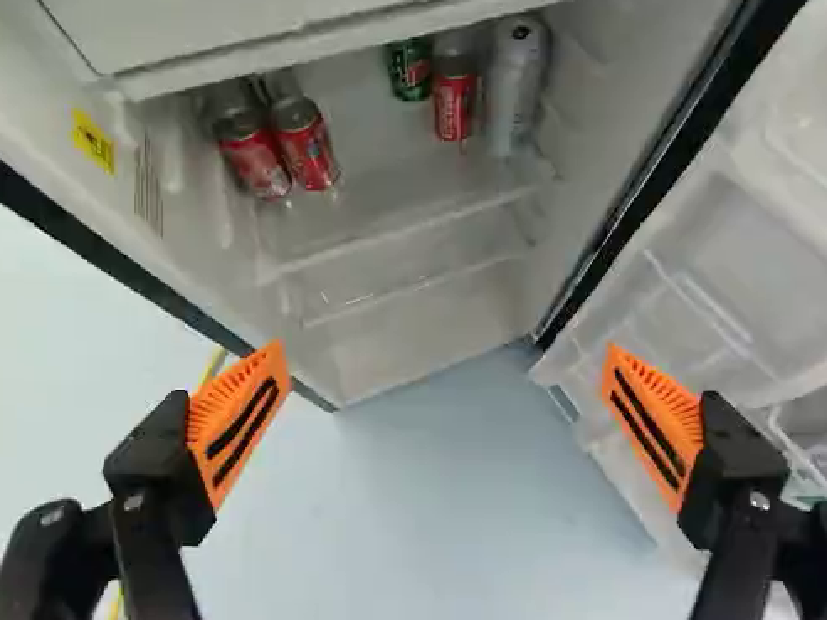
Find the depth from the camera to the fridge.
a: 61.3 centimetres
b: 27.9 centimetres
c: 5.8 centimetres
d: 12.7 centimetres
b

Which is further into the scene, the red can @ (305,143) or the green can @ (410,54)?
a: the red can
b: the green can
b

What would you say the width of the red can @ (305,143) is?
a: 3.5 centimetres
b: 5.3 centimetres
b

